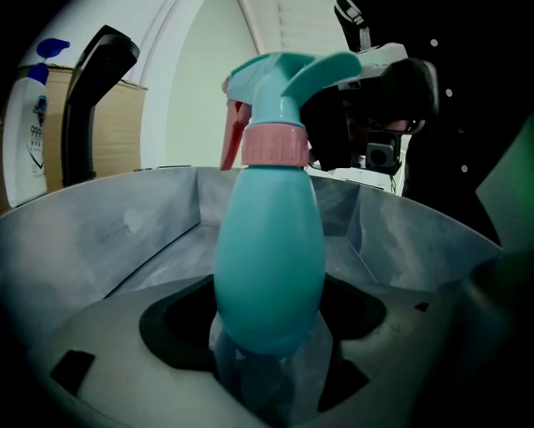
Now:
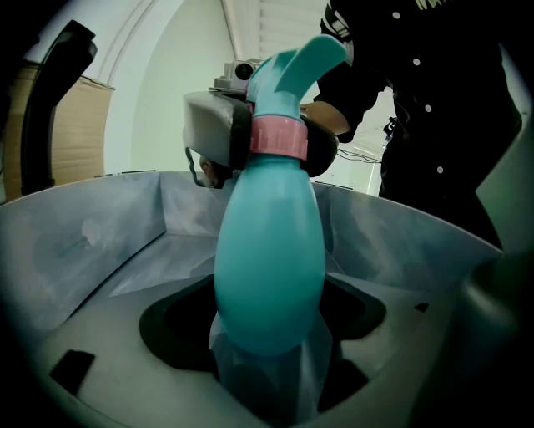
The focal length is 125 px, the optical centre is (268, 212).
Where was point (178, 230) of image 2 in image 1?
[212, 221]
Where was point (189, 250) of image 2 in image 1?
hidden
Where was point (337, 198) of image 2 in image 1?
[367, 197]
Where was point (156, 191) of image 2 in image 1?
[193, 184]
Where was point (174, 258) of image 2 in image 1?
[210, 247]
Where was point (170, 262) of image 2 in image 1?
[206, 250]
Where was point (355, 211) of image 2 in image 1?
[385, 211]
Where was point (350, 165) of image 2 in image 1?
hidden
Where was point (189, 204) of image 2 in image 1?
[224, 198]
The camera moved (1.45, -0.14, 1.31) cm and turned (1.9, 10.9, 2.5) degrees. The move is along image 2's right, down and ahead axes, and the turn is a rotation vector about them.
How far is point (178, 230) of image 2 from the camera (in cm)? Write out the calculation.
Match in image 1: (212, 221)
Lens distortion: too large to triangulate
Depth ≈ 24.0 cm
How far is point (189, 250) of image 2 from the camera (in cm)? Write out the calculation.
Match in image 1: hidden, so can't triangulate
Depth ≈ 19.8 cm
